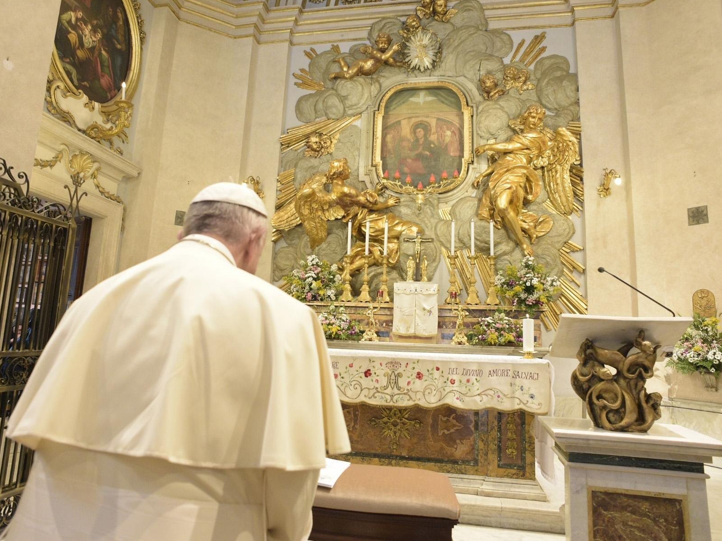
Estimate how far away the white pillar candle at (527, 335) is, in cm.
501.2
